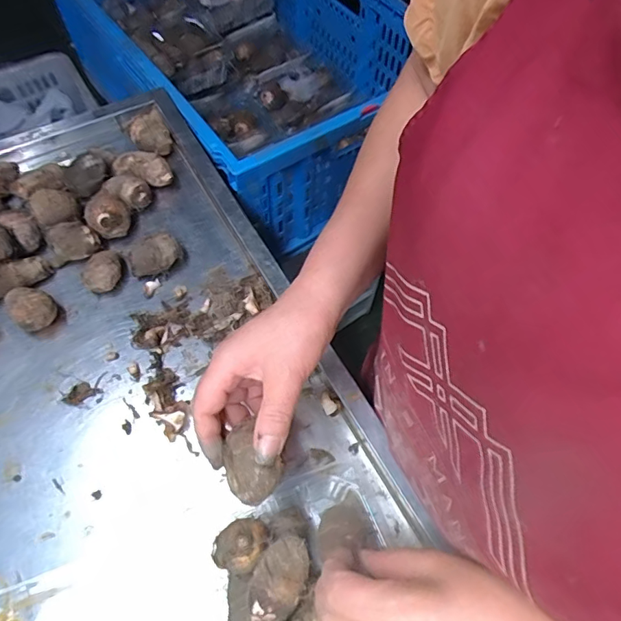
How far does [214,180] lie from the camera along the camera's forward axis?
0.488 meters

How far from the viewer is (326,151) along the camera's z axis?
586 millimetres

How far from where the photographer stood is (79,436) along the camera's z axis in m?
0.389

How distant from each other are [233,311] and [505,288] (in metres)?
0.310

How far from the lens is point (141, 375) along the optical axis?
16.26 inches

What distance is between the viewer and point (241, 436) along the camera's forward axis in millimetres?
294

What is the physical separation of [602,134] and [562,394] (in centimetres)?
8.0

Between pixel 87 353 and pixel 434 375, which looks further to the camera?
pixel 87 353

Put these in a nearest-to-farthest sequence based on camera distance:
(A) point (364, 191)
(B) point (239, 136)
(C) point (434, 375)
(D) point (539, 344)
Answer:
1. (D) point (539, 344)
2. (C) point (434, 375)
3. (A) point (364, 191)
4. (B) point (239, 136)

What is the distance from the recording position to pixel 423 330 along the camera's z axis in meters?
0.219

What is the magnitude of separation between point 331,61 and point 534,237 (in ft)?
2.583

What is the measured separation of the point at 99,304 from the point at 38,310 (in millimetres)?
54

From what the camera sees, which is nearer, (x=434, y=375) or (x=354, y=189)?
(x=434, y=375)

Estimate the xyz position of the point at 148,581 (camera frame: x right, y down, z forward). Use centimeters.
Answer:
(-12.1, 20.2, 34.8)

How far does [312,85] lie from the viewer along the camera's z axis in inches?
31.80

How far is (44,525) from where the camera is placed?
14.05 inches

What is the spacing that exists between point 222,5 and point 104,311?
0.609 metres

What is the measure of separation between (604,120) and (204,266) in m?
0.381

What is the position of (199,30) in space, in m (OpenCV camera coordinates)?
(-0.178, -0.448, 0.756)

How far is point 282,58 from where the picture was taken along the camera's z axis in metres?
0.847

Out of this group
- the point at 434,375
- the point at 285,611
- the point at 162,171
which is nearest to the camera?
the point at 434,375

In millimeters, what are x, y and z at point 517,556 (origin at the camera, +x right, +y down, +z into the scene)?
(85, 101, 192)
